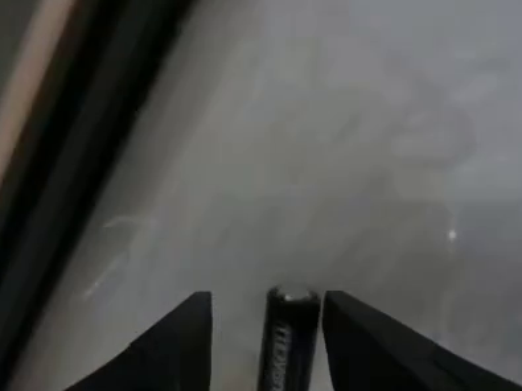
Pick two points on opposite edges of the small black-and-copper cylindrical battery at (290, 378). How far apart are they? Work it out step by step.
Real span ~ 1.3 cm
Opposite edges: (260, 375), (309, 380)
Span in pixels = sqrt((309 - 260)**2 + (380 - 375)**2) = 49 px
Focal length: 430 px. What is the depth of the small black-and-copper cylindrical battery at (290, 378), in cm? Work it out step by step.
Depth = focal length * real span / span in pixels = 430 * 1.3 / 49 = 11.4 cm
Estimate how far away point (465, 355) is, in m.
0.109
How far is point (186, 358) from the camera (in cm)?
7.3
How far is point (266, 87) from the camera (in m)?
0.107
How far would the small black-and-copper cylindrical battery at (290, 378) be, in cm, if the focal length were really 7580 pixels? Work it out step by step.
Depth = focal length * real span / span in pixels = 7580 * 1.3 / 49 = 201.1 cm
